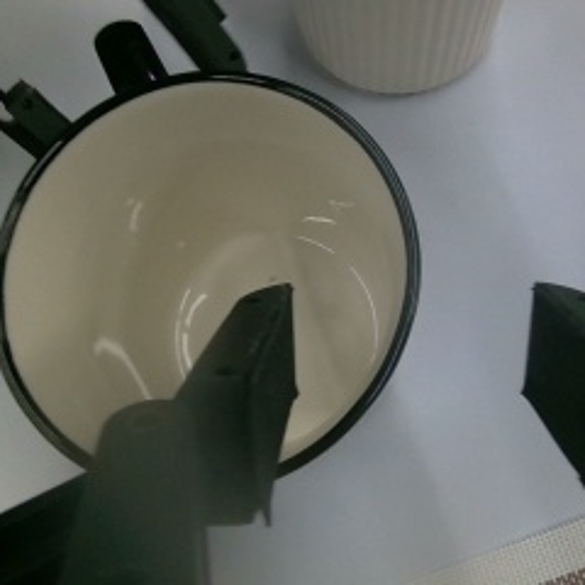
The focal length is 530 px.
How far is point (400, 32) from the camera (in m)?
0.182
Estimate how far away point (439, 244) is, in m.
0.209
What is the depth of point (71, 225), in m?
0.123
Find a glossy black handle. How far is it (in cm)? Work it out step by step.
Pixel: (127, 54)
Endpoints: (102, 66), (151, 44)
Span in the image = √((151 - 102)² + (66 - 44)²) = 54 px
Actual span ≈ 1.4 cm
Depth = focal length · actual span / span in the image = 530 · 1.4 / 54 = 13.7 cm
